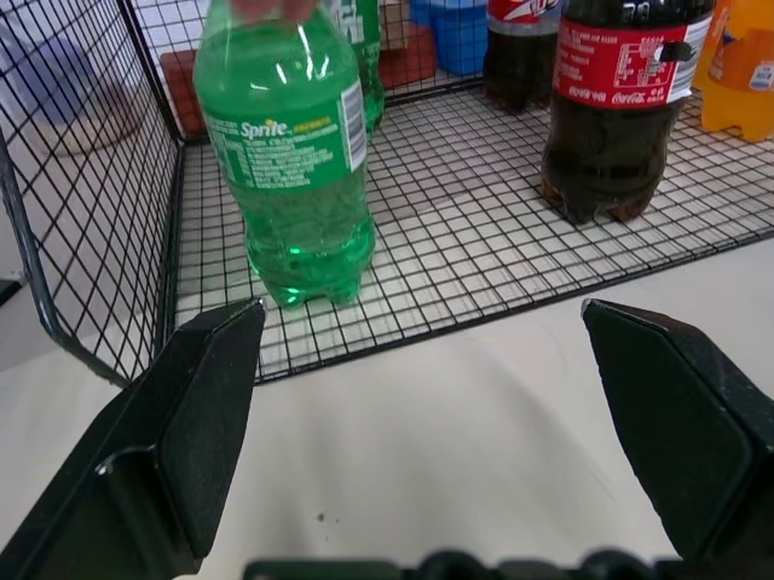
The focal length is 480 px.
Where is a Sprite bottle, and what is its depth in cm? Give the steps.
Location: (290, 151)
Endpoints: (217, 159), (366, 142)
Size in the image = sqrt((366 - 217)^2 + (159 - 142)^2) = 150 px
Real size: about 5.8 cm
Distance = focal length * real size / size in the image = 480 * 5.8 / 150 = 18.6 cm
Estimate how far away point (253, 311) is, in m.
0.093
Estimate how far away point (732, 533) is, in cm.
6.3
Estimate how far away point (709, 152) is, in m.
0.307
